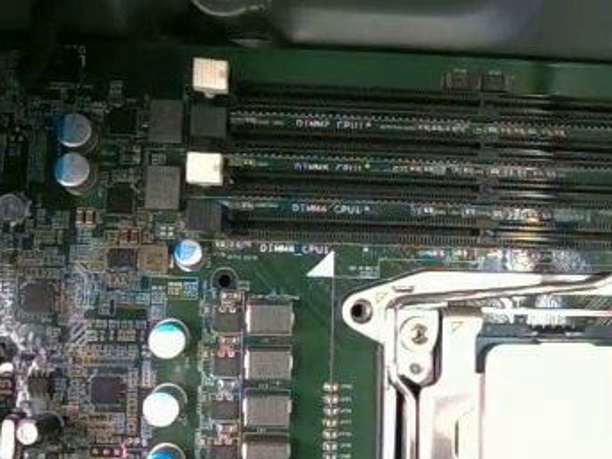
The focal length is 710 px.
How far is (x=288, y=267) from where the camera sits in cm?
16.7

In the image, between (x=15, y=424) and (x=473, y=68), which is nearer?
(x=15, y=424)

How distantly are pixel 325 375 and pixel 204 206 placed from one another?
0.164ft

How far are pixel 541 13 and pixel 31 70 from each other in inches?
4.37

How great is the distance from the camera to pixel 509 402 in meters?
0.159

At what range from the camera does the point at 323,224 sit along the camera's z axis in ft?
0.550

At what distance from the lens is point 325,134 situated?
16.9cm

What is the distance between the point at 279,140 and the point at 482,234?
0.054 metres

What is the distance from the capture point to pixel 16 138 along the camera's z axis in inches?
6.54

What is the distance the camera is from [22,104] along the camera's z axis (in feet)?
0.547

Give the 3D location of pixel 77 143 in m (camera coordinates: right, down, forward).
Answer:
(-0.051, -0.019, 0.159)

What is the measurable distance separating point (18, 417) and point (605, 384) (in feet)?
0.440

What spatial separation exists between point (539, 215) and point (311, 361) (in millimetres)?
65

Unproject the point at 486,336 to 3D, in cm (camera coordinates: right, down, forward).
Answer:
(4.2, 2.5, 16.2)

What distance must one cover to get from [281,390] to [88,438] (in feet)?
0.150

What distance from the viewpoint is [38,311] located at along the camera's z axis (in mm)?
162

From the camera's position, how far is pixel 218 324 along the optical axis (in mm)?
164

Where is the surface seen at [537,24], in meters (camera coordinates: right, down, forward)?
(0.053, -0.047, 0.161)

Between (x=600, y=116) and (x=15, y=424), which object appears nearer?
(x=15, y=424)

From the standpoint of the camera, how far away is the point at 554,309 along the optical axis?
166 mm
